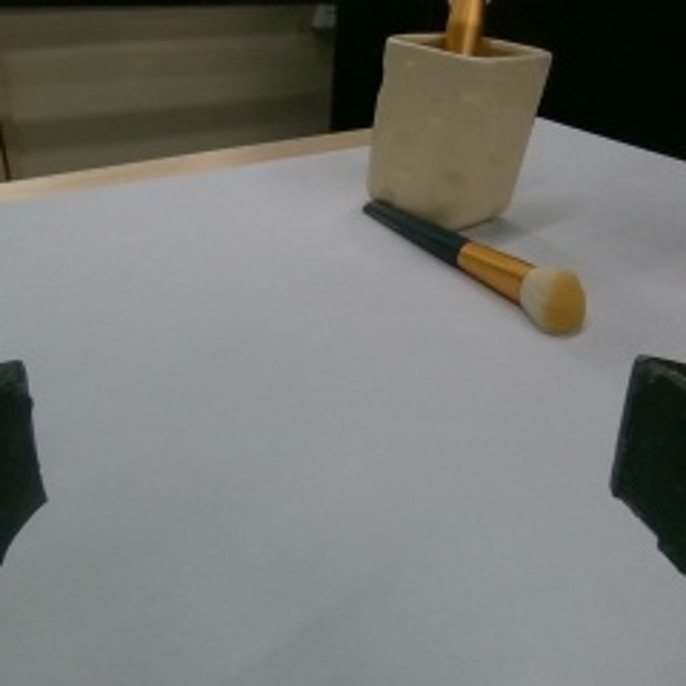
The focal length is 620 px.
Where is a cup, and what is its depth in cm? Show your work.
Location: (458, 101)
Edge pixels: (432, 219), (468, 57)
Span in the image = √((468 − 432)² + (219 − 57)²) = 166 px
Actual span ≈ 9.5 cm
Depth = focal length × actual span ÷ span in the image = 620 × 9.5 ÷ 166 = 35.5 cm
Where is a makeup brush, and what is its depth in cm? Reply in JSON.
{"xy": [541, 290], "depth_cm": 31.1}
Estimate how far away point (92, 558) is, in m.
0.19
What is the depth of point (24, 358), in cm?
27.2
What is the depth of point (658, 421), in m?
0.08
